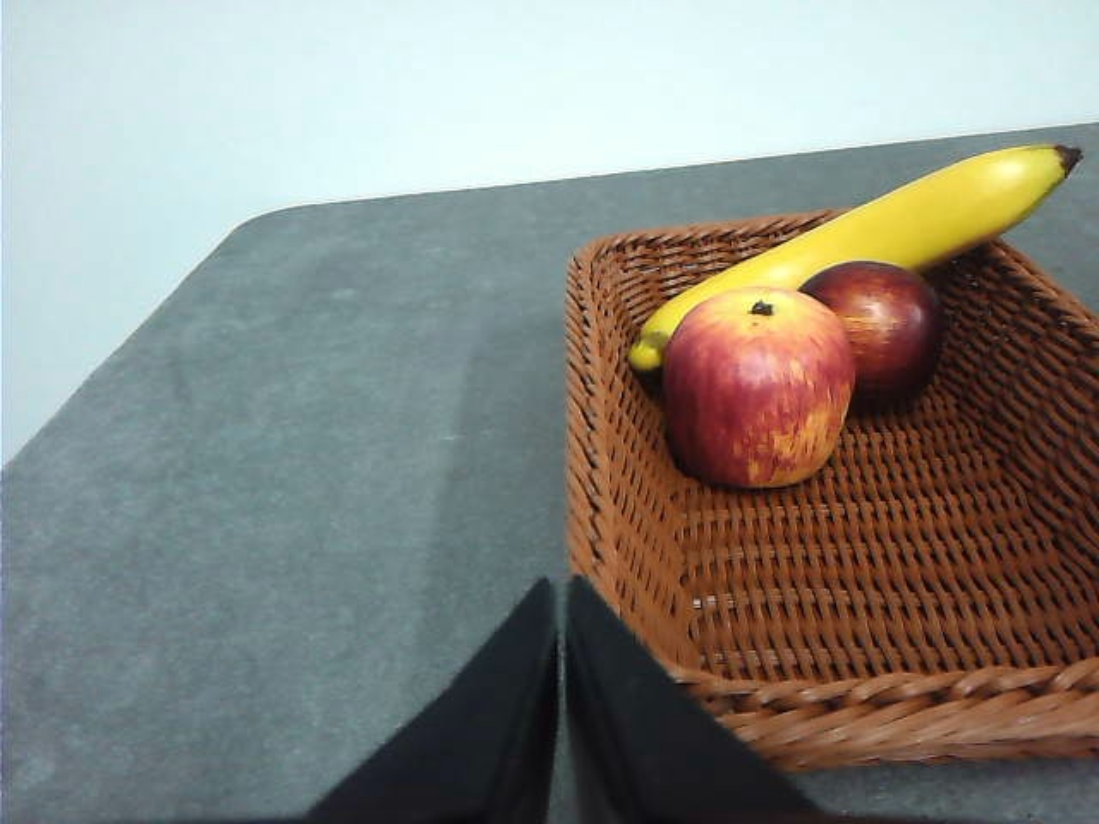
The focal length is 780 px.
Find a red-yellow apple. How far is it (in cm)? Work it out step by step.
Location: (758, 359)
Edge pixels: (758, 287), (758, 486)
Size in pixels = 486 - 287 = 199 px
Physical size ≈ 7.4 cm
Distance from the camera = focal length × physical size / size in pixels = 780 × 7.4 / 199 = 29.0 cm
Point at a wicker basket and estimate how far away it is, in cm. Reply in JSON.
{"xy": [895, 608], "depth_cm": 24.9}
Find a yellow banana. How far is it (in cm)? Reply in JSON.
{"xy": [952, 210], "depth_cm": 33.0}
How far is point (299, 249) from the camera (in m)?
0.62
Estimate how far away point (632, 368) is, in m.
0.33
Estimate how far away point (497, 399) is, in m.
0.39
